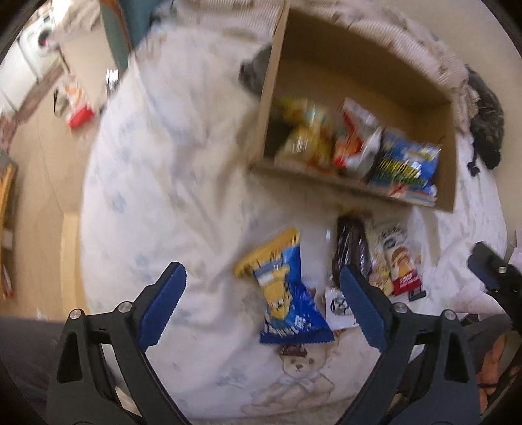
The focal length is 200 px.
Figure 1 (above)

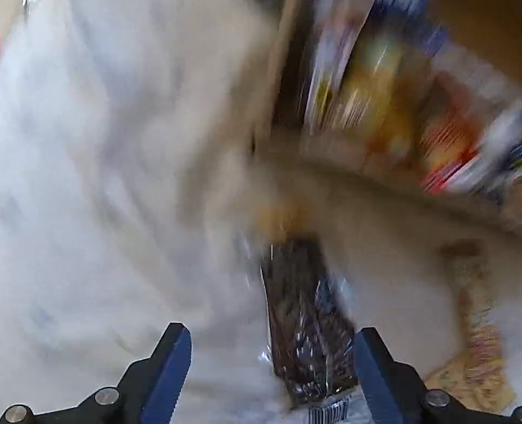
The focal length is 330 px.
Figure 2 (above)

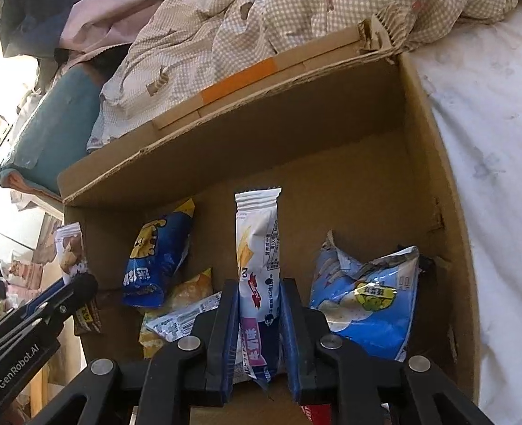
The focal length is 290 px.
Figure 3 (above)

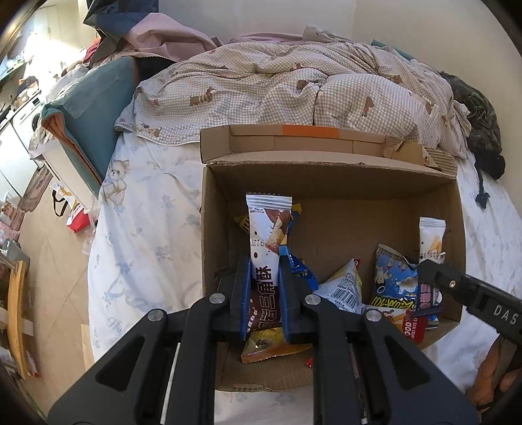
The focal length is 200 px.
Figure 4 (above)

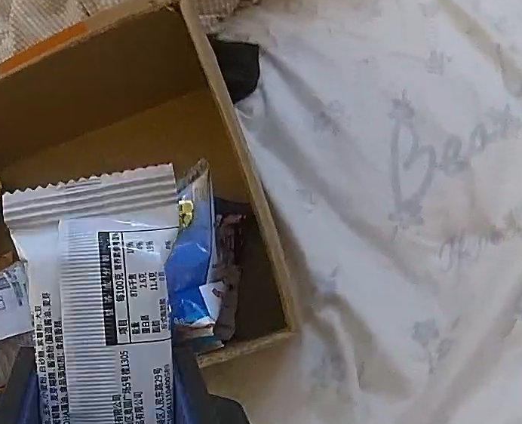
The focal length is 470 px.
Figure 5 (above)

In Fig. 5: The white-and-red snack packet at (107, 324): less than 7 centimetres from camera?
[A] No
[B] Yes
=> A
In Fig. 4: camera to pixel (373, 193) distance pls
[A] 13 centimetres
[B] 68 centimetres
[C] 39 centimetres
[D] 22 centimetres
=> D
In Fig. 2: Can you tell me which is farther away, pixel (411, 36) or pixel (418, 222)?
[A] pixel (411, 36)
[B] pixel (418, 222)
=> B
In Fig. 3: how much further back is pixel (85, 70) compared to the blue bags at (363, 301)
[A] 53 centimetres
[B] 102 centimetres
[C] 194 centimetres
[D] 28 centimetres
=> A
